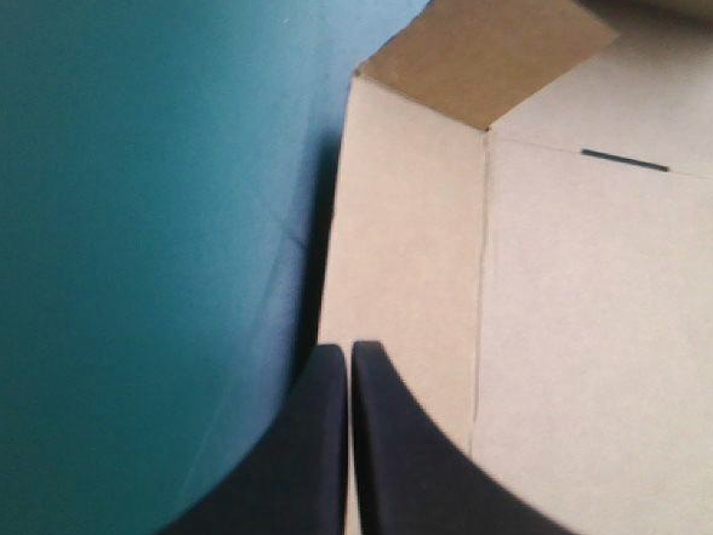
How much distance lies between the surface at (452, 326) and the surface at (475, 516), point to point? -> 9.7 inches
Quick one: depth of the surface at (233, 256)? -> 11.4 inches
I'm trying to tell which is farther from the camera, the surface at (357, 423) or the surface at (404, 284). -> the surface at (404, 284)
Estimate the camera's range to the surface at (452, 326). -> 12.2 inches
Can you see whether the surface at (492, 320) or the surface at (475, 516) is farther from the camera? -> the surface at (492, 320)
Estimate the real-world distance between the surface at (233, 256) and the surface at (357, 423). -> 7.8 inches
